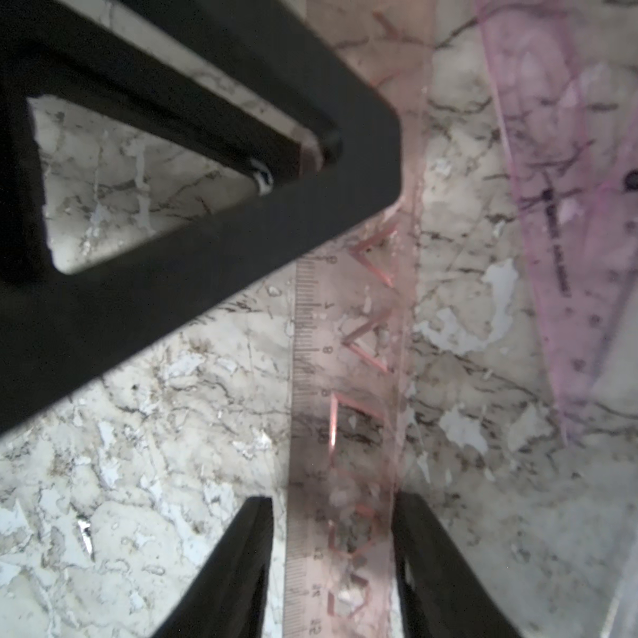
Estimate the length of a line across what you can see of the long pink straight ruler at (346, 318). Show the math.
Physical size ≈ 3.2 cm
Edges: (294, 316), (412, 321)
Size in pixels = √((412 − 294)² + (321 − 316)²) = 118 px
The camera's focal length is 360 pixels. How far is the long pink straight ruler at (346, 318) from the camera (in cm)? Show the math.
Distance from the camera = focal length × physical size / size in pixels = 360 × 3.2 / 118 = 9.8 cm
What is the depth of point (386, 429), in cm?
9.7
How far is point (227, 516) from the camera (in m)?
0.11
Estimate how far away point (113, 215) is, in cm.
11.2
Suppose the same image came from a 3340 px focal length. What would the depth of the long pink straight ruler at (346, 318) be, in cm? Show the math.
Distance from the camera = focal length × physical size / size in pixels = 3340 × 3.2 / 118 = 90.6 cm
